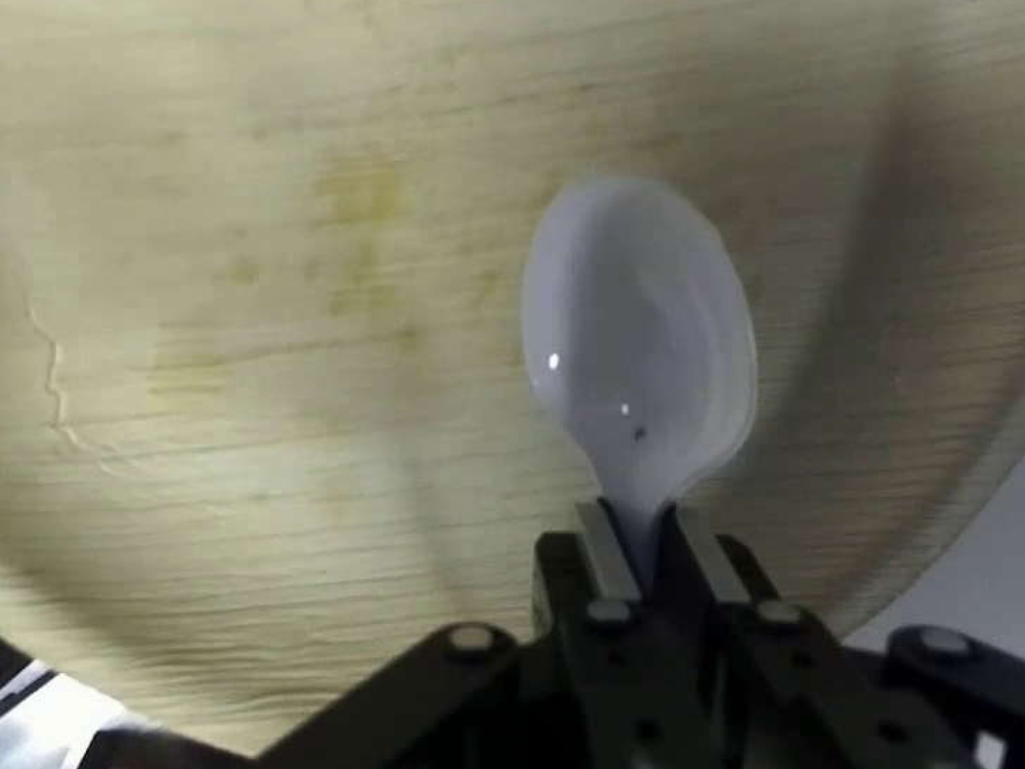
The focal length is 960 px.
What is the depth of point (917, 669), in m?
0.12
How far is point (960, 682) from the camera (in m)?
0.11
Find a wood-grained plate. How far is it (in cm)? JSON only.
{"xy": [124, 299], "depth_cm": 17.8}
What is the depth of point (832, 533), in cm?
21.1
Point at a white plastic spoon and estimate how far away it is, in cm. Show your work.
Position in the image: (641, 341)
Endpoints: (553, 414), (747, 301)
Apparent size = √((747 − 553)² + (414 − 301)²) = 225 px
Real size ≈ 3.8 cm
Distance = focal length × real size ÷ apparent size = 960 × 3.8 ÷ 225 = 16.2 cm
